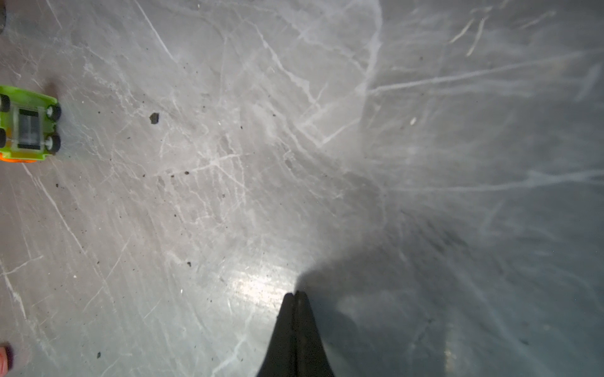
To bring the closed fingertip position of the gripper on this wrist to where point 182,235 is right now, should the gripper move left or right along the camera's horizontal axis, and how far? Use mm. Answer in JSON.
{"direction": "left", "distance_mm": 64}

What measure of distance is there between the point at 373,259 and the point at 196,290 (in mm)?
97

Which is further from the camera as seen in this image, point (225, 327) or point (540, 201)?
point (225, 327)

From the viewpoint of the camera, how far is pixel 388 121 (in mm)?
86

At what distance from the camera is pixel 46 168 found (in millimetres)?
174

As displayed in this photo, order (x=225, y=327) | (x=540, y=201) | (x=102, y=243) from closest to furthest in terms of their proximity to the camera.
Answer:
(x=540, y=201) → (x=225, y=327) → (x=102, y=243)

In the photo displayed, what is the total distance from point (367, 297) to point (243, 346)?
0.069 m

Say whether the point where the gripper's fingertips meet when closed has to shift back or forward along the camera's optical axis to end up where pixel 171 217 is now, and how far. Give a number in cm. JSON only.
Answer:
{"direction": "forward", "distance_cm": 3.2}

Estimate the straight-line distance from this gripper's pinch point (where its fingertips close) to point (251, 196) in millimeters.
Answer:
51

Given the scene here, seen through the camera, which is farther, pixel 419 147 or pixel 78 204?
pixel 78 204

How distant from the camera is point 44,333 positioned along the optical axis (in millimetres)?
174

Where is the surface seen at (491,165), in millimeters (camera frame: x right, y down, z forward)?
(69, -6, 74)

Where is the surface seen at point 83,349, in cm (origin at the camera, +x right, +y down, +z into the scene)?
(-15.6, 11.6, 15.6)

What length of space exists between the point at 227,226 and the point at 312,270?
49 millimetres

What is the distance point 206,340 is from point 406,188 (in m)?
0.126

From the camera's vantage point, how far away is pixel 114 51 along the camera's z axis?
5.68 inches

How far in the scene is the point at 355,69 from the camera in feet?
0.296

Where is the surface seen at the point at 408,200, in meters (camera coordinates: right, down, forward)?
(0.045, 0.007, 0.083)

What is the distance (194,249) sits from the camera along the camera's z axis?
12.0 centimetres

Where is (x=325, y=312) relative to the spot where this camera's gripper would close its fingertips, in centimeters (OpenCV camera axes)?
(1.5, 0.4, 0.0)

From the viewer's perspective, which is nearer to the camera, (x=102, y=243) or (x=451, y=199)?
(x=451, y=199)

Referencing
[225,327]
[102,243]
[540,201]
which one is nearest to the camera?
[540,201]

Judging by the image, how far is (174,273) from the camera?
125 mm

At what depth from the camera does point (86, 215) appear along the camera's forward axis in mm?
155

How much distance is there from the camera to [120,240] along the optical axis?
5.59 inches

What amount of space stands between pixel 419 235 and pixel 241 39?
0.394 ft
